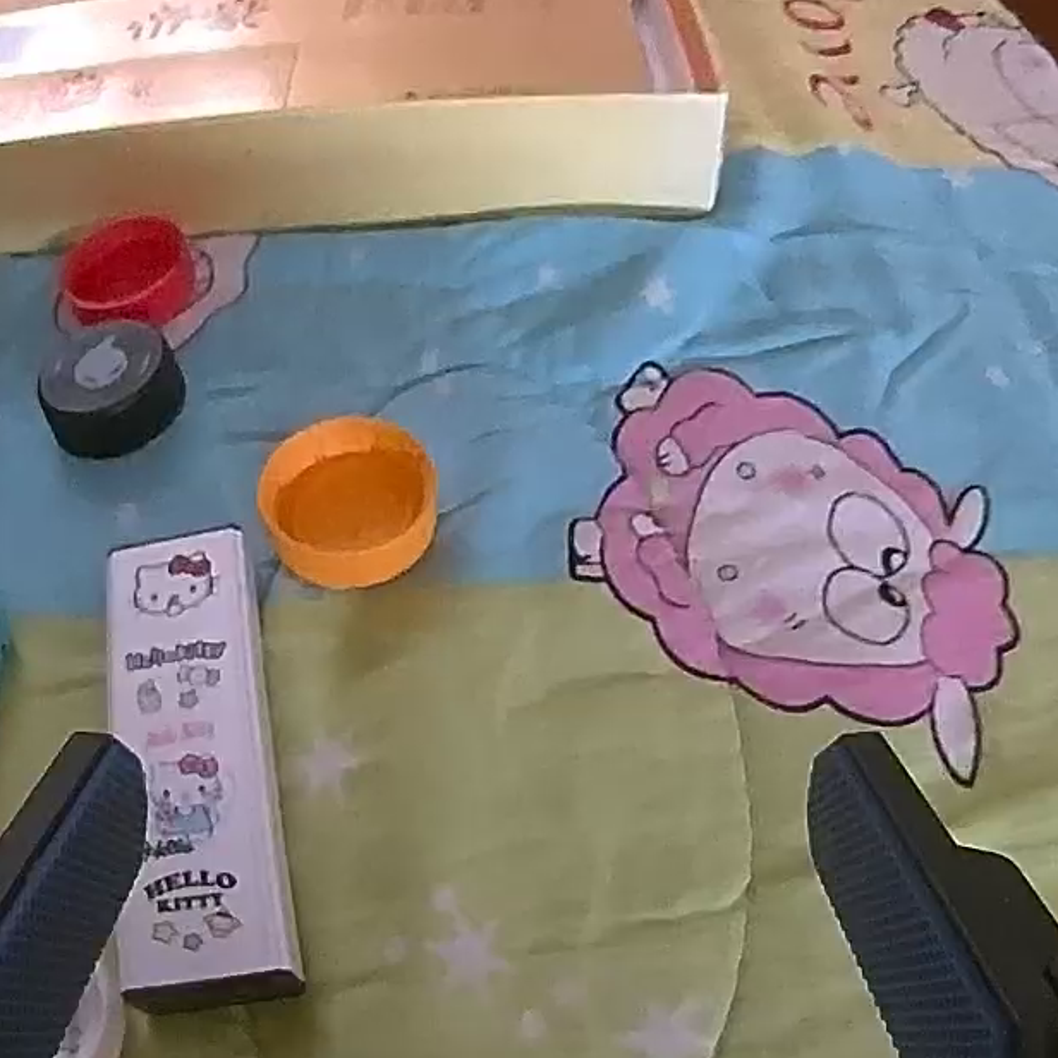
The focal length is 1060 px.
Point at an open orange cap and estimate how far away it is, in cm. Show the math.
Position in the image: (347, 505)
Edge pixels: (256, 503), (437, 503)
Size in pixels = 437 - 256 = 181 px
Physical size ≈ 3.1 cm
Depth = focal length × physical size / size in pixels = 1060 × 3.1 / 181 = 18.2 cm
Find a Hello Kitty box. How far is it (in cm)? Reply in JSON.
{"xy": [200, 766], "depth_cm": 14.7}
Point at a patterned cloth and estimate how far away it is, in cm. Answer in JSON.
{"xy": [677, 318], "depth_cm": 21.9}
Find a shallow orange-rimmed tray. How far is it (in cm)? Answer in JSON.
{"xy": [229, 176], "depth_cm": 23.6}
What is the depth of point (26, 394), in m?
0.216
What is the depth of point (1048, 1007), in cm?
6.8
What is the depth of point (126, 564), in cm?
17.2
